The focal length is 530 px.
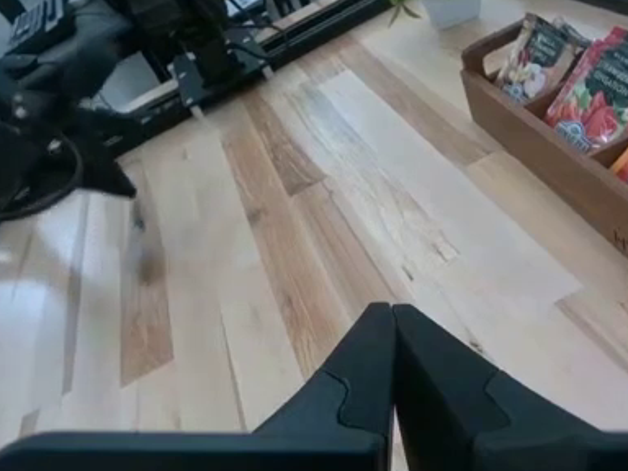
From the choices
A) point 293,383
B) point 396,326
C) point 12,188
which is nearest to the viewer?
point 396,326

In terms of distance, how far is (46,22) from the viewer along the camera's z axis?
1121 millimetres

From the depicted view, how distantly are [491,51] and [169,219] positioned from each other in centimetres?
34.5

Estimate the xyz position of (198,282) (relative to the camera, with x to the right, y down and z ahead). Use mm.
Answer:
(-97, 39, 455)

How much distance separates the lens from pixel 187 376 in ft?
1.257

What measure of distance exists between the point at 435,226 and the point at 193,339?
0.659 ft

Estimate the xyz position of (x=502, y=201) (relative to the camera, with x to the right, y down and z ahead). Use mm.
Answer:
(137, -24, 378)

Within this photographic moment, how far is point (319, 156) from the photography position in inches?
20.48

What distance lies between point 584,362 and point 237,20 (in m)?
0.662

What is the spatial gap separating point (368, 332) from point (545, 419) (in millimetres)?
35

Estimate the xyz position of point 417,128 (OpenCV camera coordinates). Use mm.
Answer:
(97, -99, 487)

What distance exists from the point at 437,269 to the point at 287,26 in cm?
53.5

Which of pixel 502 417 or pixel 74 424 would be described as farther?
pixel 74 424

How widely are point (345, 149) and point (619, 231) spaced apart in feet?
0.876

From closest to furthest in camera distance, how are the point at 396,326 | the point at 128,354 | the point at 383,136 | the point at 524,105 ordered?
the point at 396,326 < the point at 524,105 < the point at 128,354 < the point at 383,136

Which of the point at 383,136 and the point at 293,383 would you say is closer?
the point at 293,383

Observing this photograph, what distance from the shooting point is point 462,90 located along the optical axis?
19.74 inches

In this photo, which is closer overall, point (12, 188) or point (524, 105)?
point (524, 105)

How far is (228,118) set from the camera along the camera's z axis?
2.192ft

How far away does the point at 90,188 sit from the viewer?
45.7 cm

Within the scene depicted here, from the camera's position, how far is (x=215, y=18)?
654mm

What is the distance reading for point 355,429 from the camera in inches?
2.30

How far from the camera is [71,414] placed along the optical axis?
406 millimetres
